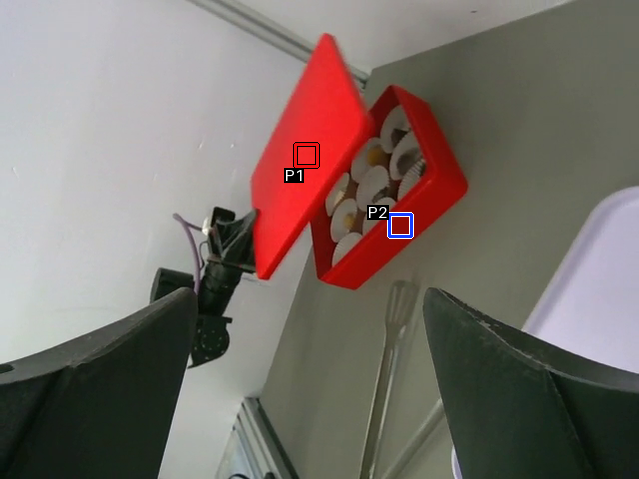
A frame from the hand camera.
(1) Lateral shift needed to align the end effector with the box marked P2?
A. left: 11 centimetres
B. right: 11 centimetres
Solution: B. right: 11 centimetres
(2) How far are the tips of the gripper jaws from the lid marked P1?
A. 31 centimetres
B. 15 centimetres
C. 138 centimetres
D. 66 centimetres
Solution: A. 31 centimetres
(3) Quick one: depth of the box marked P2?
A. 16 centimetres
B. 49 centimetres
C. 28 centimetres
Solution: B. 49 centimetres
